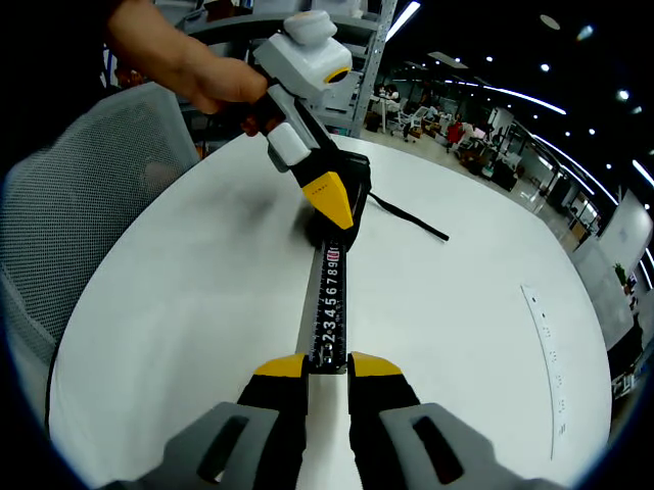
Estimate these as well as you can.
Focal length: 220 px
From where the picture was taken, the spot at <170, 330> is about 127 millimeters away.
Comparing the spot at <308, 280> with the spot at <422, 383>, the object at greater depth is the spot at <308, 280>.
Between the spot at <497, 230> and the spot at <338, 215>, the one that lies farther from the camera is the spot at <497, 230>.
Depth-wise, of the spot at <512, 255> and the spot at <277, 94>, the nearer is the spot at <277, 94>.
